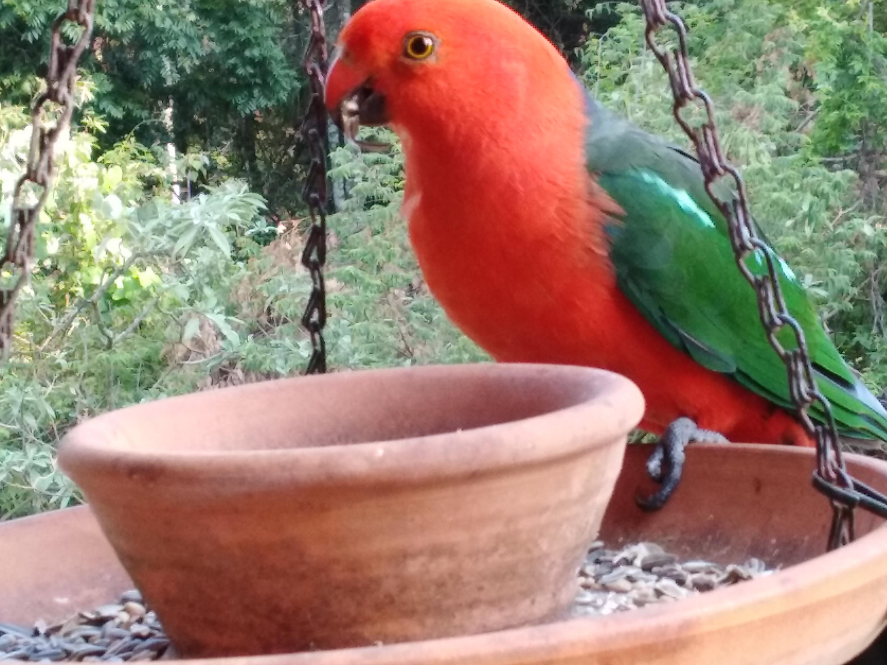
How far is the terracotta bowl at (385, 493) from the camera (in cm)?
73.2
